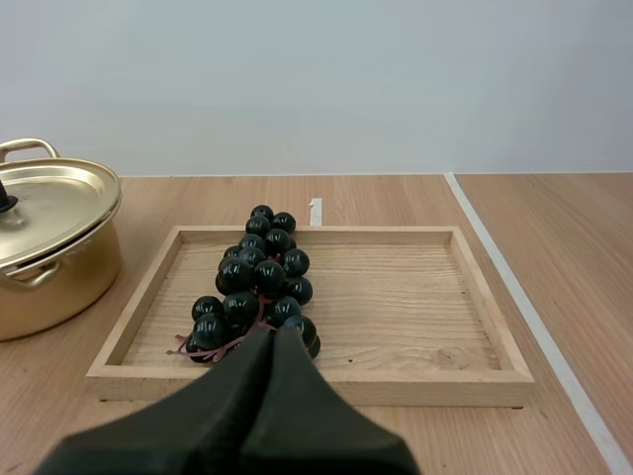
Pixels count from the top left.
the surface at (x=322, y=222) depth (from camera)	16 in
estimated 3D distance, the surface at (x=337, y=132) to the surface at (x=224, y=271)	11 in
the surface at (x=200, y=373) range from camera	9 in
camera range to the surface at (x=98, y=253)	11 in
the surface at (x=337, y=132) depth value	18 in
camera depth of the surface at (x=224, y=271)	9 in
